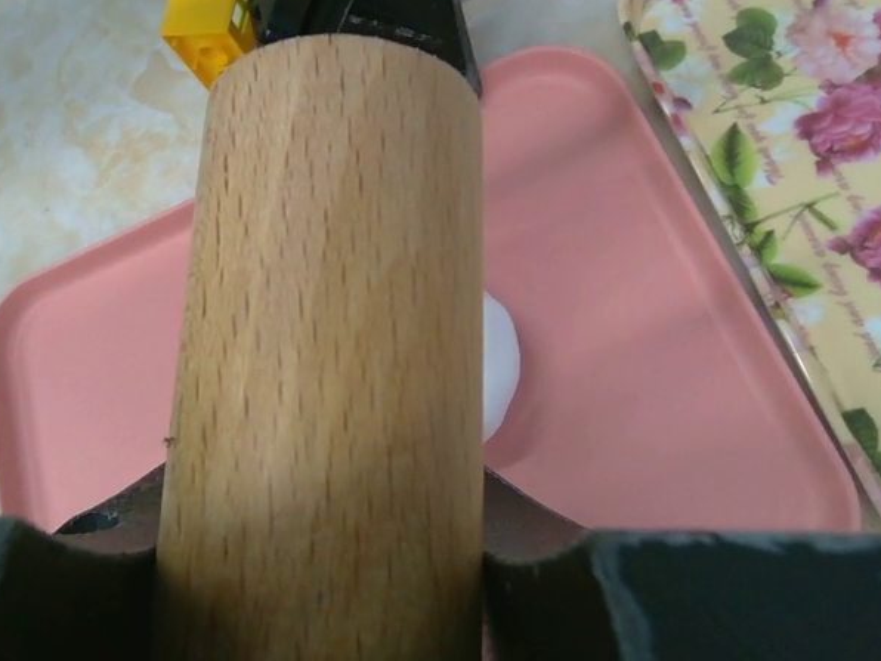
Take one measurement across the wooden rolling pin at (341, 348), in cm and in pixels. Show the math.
True span ~ 3.2 cm
Endpoints: (182, 347), (480, 350)
Span in pixels = sqrt((480 - 182)**2 + (350 - 347)**2) = 298 px
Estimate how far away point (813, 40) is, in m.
0.241
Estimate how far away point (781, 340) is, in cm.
22.0
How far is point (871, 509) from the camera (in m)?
0.202
